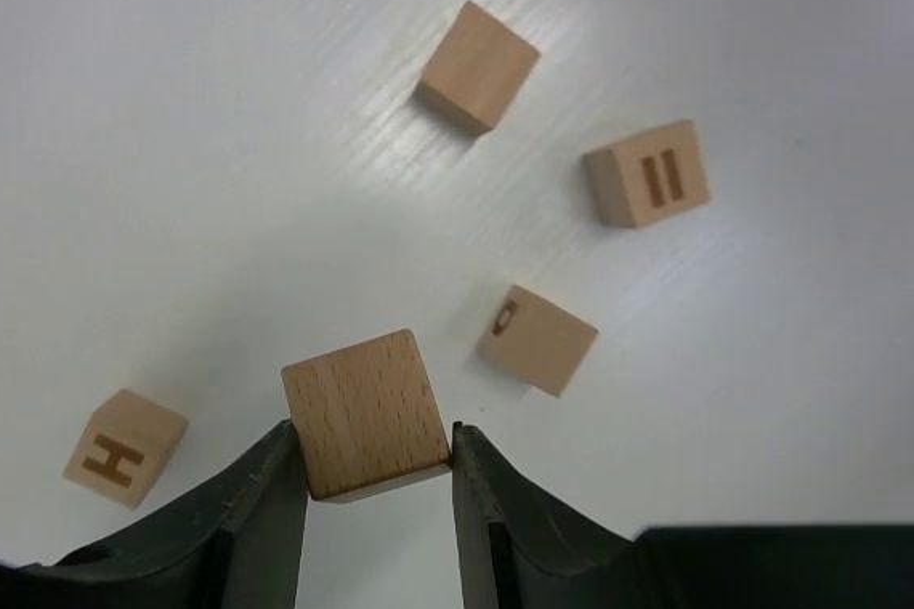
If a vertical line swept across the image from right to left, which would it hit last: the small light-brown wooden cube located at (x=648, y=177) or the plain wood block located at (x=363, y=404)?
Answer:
the plain wood block
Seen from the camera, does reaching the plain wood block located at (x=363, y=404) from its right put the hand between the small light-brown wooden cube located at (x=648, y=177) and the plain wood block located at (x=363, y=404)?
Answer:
yes
